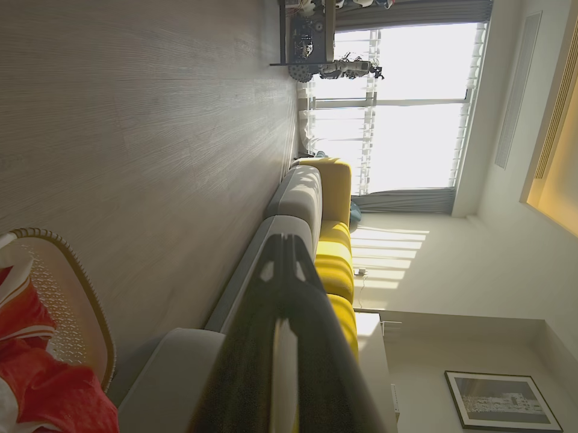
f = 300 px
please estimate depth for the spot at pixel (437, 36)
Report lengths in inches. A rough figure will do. The camera is 135 inches from the spot at pixel (437, 36).
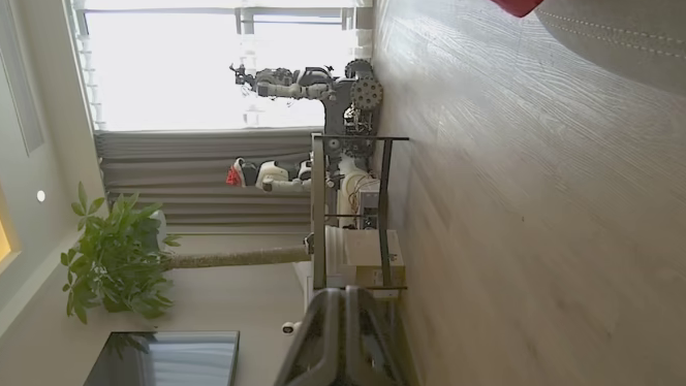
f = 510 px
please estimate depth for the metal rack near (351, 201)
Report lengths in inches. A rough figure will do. The camera is 130 inches from the metal rack near (351, 201).
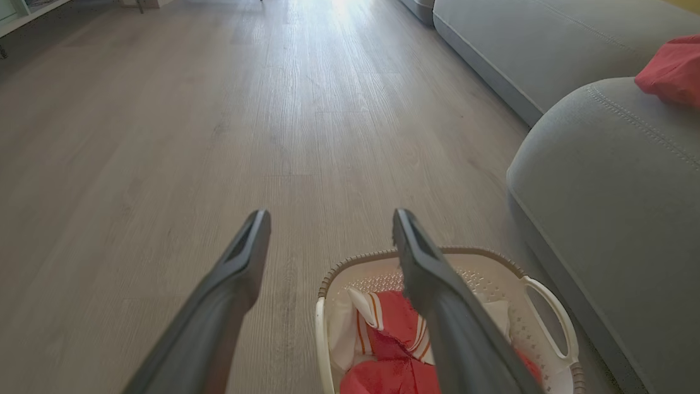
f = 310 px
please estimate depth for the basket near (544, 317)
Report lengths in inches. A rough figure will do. The camera is 16 inches from the basket near (544, 317).
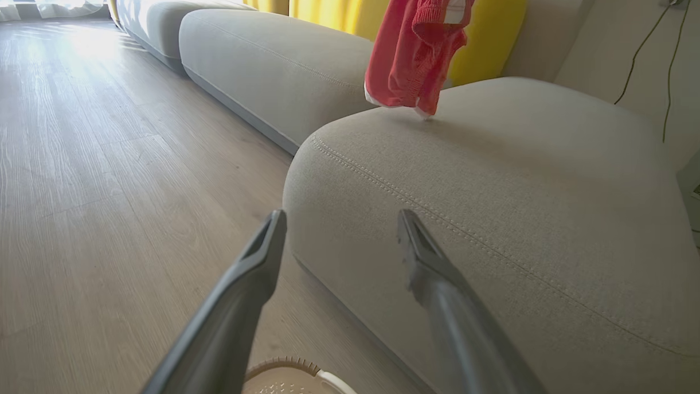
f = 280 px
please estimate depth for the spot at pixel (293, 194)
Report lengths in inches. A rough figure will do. The camera is 19 inches from the spot at pixel (293, 194).
